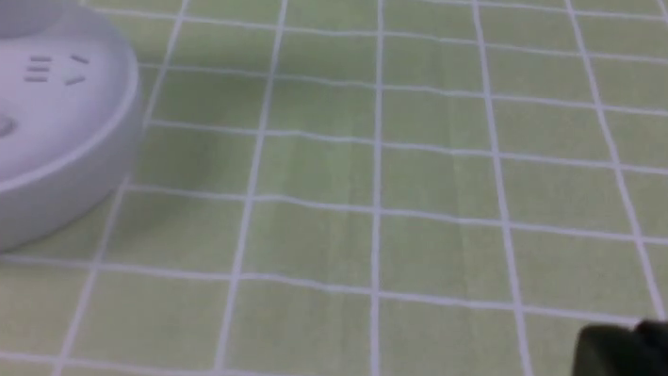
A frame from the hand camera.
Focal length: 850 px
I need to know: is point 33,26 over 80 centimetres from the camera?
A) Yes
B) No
B

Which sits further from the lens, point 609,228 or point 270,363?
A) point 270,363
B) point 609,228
B

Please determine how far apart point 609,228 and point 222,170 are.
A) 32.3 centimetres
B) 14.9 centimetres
B

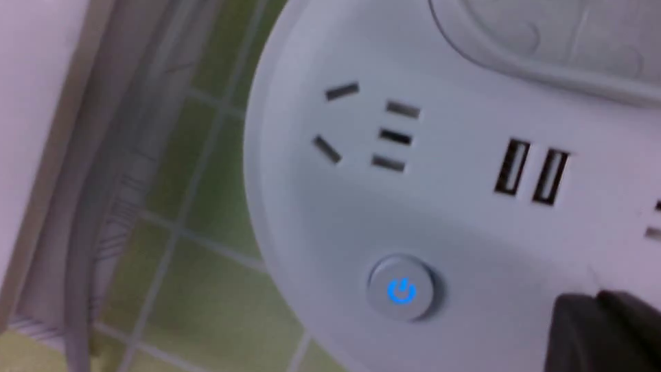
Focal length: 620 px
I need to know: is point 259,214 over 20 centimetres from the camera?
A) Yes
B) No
B

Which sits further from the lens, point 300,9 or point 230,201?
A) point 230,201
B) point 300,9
A

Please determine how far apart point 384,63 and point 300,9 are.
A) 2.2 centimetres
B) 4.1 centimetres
A

